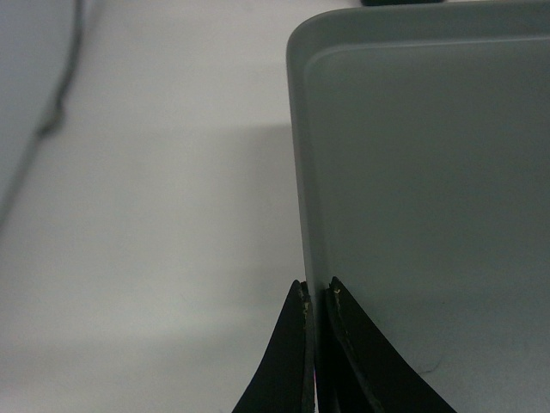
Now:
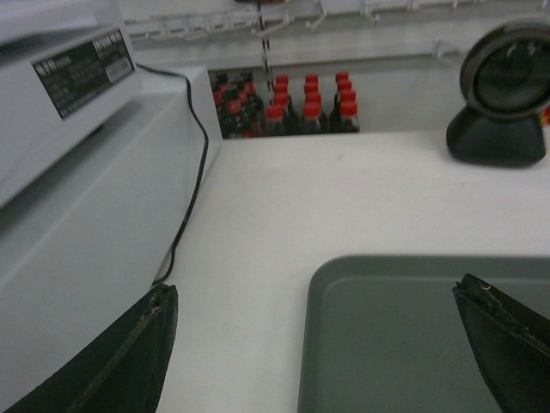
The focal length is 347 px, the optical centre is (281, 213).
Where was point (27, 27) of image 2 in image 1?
out of view
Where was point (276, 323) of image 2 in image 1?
[190, 163]
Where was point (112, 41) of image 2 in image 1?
out of view
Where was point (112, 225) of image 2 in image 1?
out of view
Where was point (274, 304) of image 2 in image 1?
[186, 146]
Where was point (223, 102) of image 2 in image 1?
out of view
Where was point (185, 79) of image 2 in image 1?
out of view
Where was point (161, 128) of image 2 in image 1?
out of view
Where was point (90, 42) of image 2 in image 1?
out of view
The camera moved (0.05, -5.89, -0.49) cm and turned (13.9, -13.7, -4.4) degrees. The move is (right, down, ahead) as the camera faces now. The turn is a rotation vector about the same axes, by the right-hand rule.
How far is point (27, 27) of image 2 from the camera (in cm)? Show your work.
Match in image 1: out of view, so can't triangulate
Depth by eye ≈ 19.3 cm
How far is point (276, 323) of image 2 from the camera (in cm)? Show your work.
Match in image 1: (190, 163)
Lens distortion: small
With the camera's turn undone = (190, 163) rotated by (-13.9, 13.7, 4.4) degrees = (276, 245)
Parallax in y = 245 - 323 = -78 px
Pixels from centre = 245 - 213 = 32 px
Depth = (focal length × move down - pixels from centre × move ahead) / parallax = (347 × (-5.89) - 32 × (-0.49)) / (-78) = (-2043.83 - (-15.68)) / (-78) = -2028.15 / (-78) = 26.0 cm
